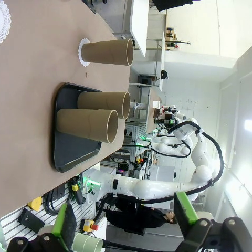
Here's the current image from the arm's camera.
[request] The lacy white paper doily at column 85, row 63 — depth?
A) 3.6 feet B) 1.3 feet C) 2.1 feet
[reply] C
[request] At what distance from the camera does pixel column 202, row 26 appear?
A) 12.4 feet B) 19.1 feet C) 8.0 feet
[reply] A
[request] What is the distance between the camera and pixel column 45, row 96?
A) 0.8 feet B) 0.4 feet C) 1.5 feet D) 2.7 feet
[reply] C
